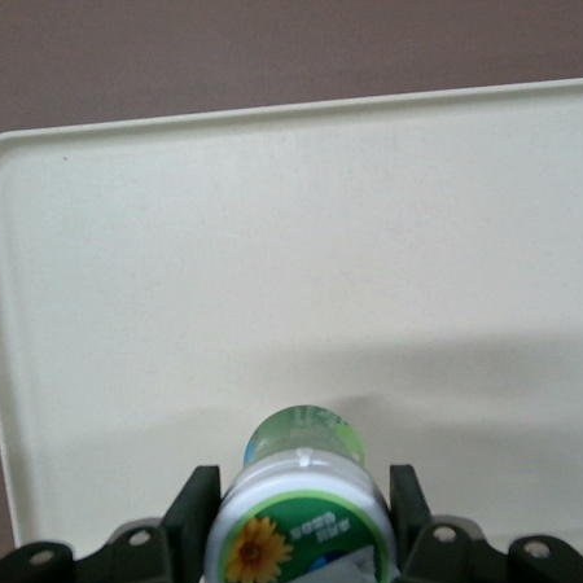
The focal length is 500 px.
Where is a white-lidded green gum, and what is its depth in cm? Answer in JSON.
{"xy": [303, 517], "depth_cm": 13.3}
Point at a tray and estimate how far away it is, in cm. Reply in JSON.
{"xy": [306, 258], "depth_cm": 27.8}
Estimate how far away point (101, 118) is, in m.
0.273
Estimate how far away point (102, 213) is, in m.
0.277
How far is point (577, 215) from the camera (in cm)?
27.3
